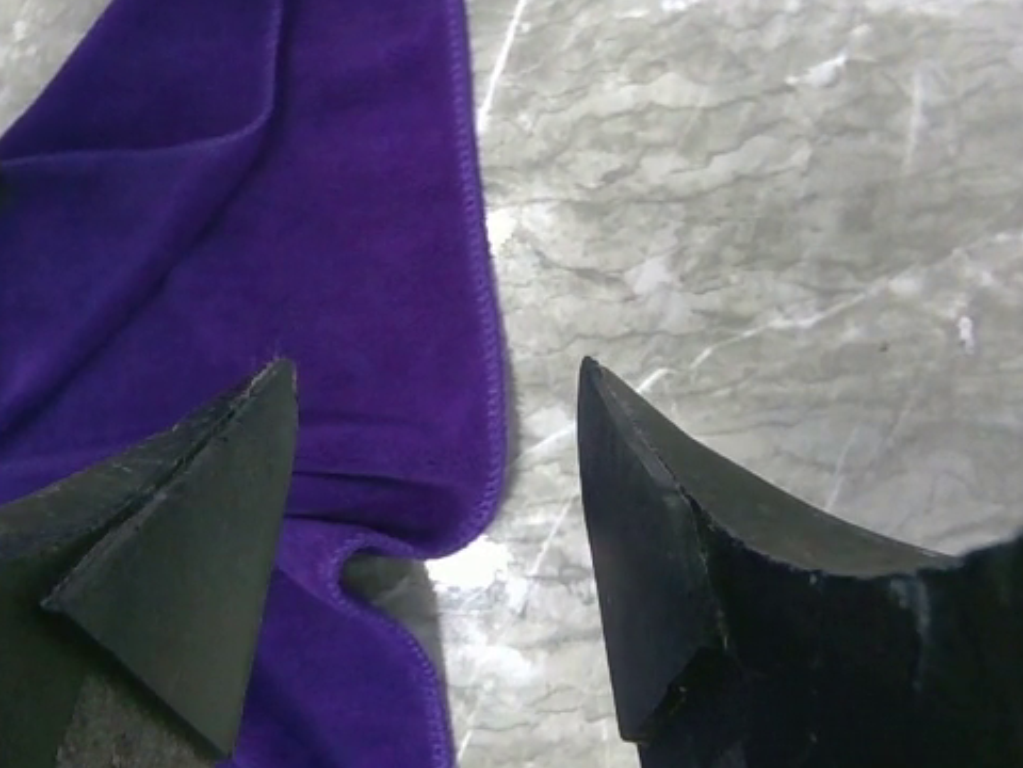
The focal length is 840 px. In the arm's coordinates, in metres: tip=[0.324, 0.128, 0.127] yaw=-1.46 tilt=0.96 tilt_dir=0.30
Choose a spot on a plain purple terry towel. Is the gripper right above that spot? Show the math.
Plain purple terry towel: at (244, 169)
Spot straight below the gripper: (547, 363)
Error right in the image ≈ -0.101 m
Error up in the image ≈ 0.065 m
Image right, in the arm's axes = (cos(yaw), sin(yaw)) = (cos(-1.46), sin(-1.46)) = (0.111, -0.994)
Image up, in the arm's axes = (-sin(yaw), cos(yaw)) = (0.994, 0.111)
Move = error right × image right + error up × image up = -0.101 × (0.111, -0.994) + 0.065 × (0.994, 0.111) = (0.053, 0.108) m
Target = tip + move = (0.324, 0.128) + (0.053, 0.108) = (0.377, 0.236) m
Length of the move = √(0.053² + 0.108²) = 0.120 m
Lined up (within 0.02 m)? 0.120 ≥ 0.02, so no
